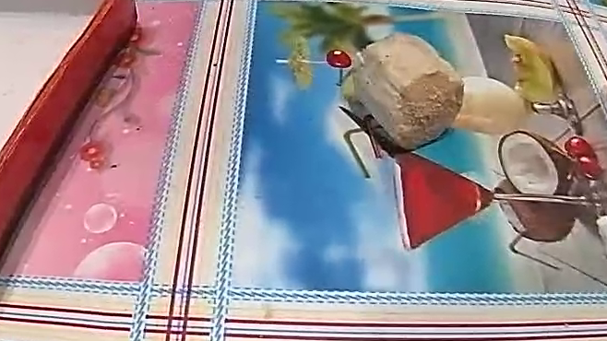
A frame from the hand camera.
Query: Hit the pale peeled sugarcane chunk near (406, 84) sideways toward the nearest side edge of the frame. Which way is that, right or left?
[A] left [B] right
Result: [B] right
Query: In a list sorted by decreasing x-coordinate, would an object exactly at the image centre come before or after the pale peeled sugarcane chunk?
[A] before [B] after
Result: [B] after
